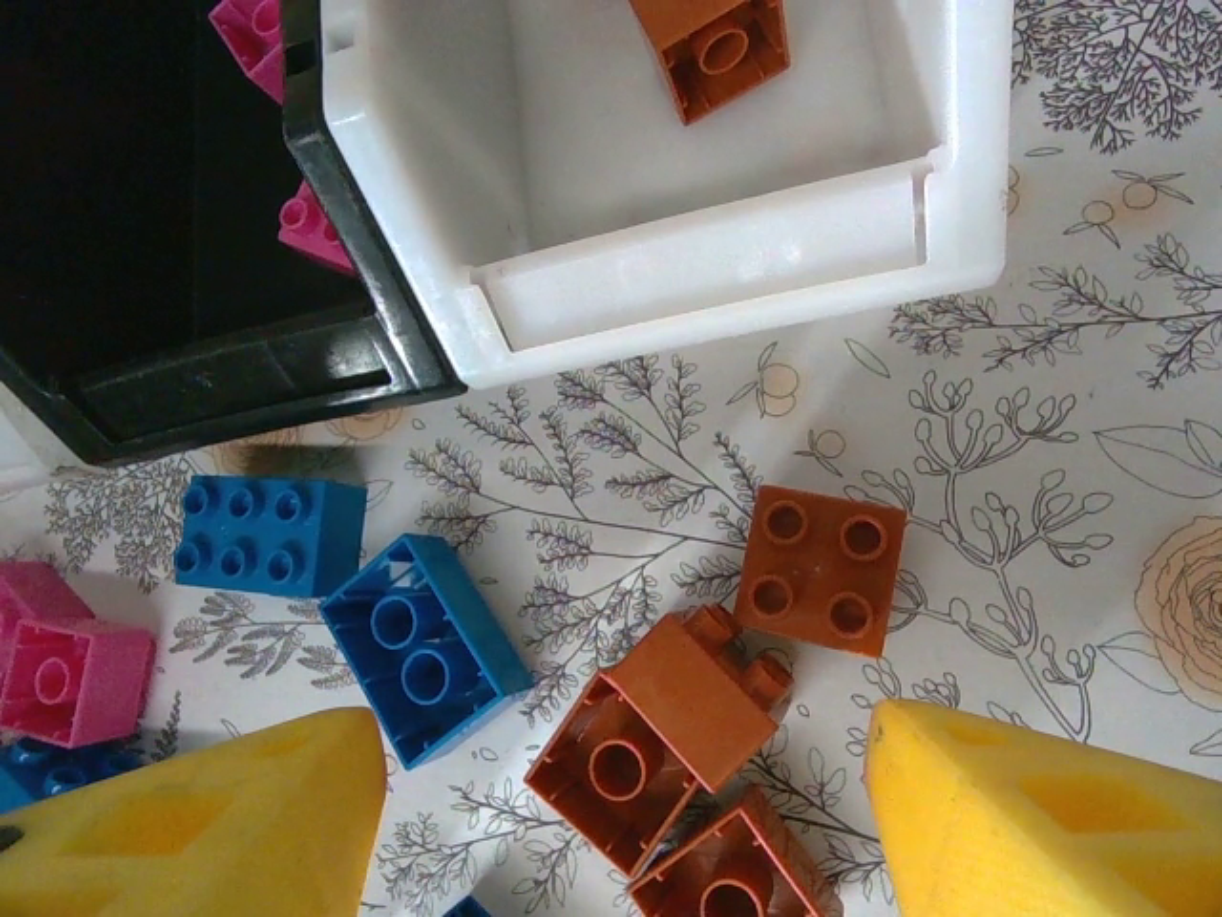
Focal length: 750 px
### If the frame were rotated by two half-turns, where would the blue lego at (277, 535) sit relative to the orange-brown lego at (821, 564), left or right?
left

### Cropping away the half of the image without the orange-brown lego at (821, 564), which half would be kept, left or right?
right

